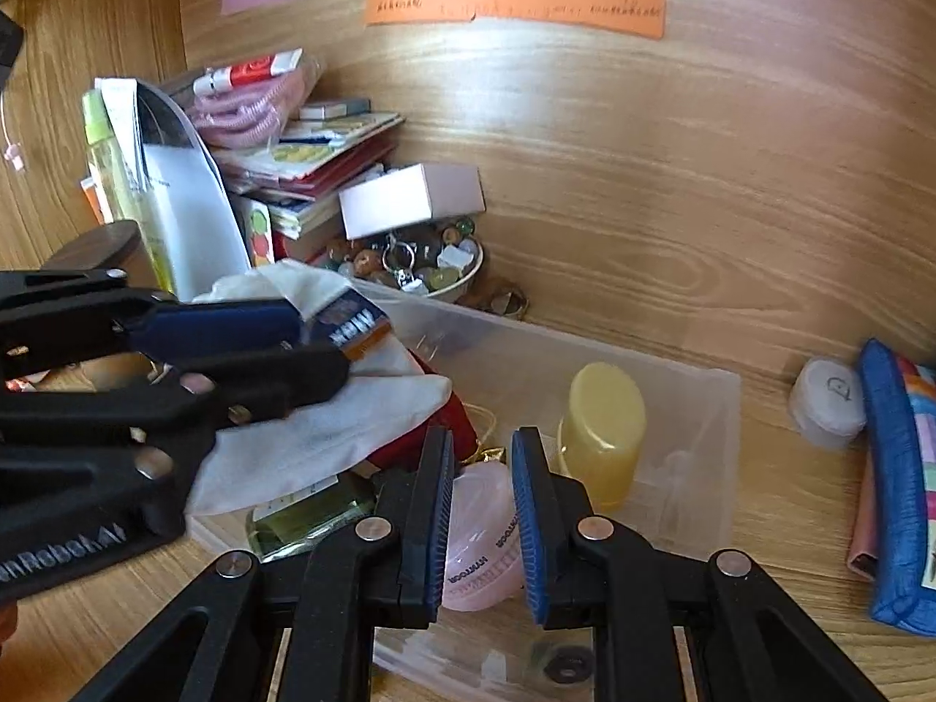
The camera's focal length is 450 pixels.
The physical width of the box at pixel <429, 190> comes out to 3 cm.
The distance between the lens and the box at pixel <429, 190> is 26 cm.
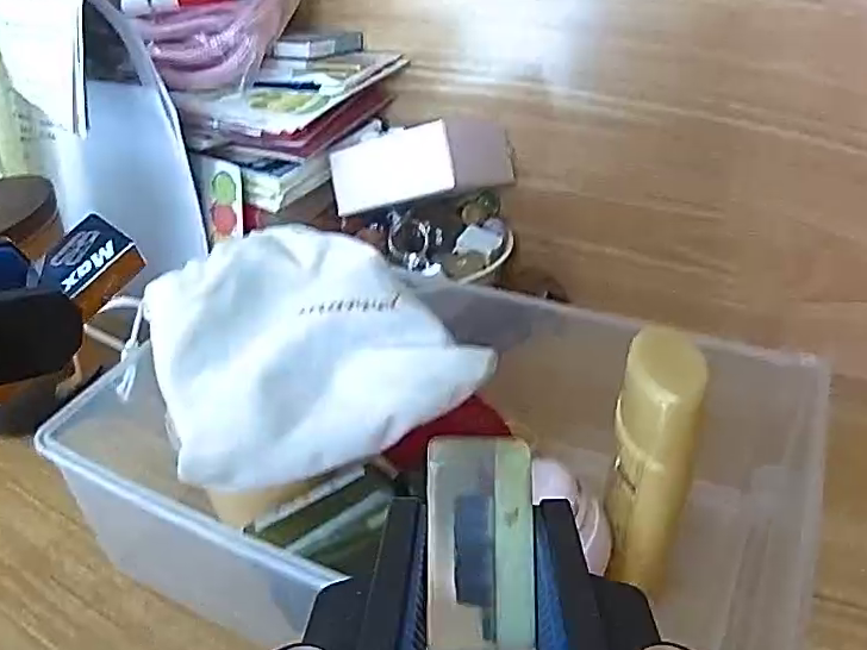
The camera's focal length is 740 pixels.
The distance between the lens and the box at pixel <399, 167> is 35 cm.
